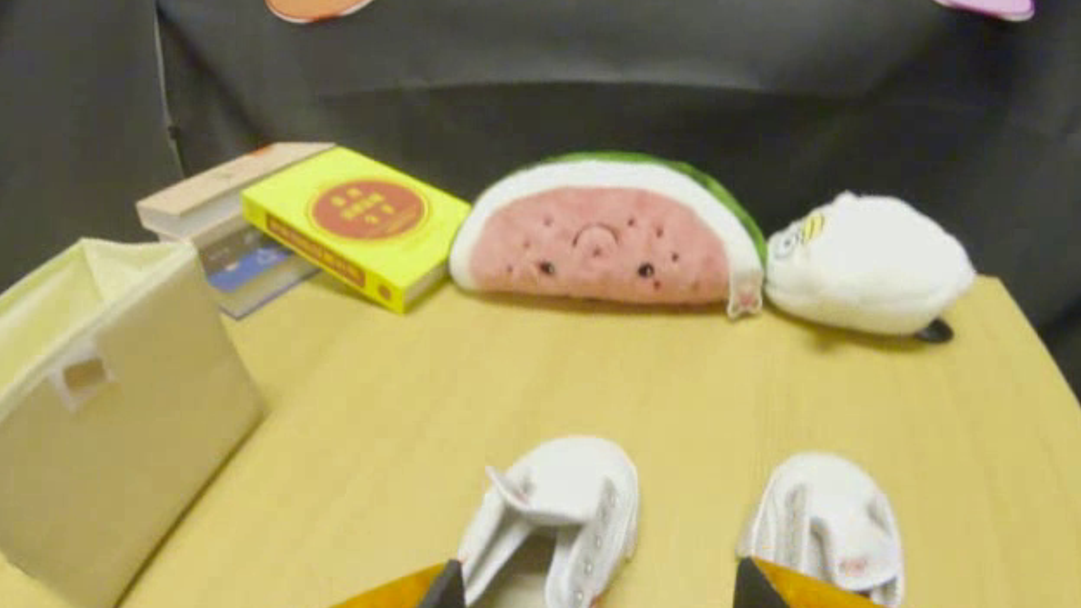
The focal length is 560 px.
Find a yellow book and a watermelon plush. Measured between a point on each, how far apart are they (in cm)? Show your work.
Yellow book: at (368, 220), depth ≈ 54.4 cm
Watermelon plush: at (615, 229), depth ≈ 47.2 cm
Difference in the image plane ≈ 26.4 cm
Depth difference = 54.4 − 47.2 = 7.2 cm
Distance = √(difference in the image plane² + depth difference²) = √(26.4² + 7.2²) = 27.4 cm
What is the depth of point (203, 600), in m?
0.211
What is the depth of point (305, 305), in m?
0.528
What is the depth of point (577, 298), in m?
0.551
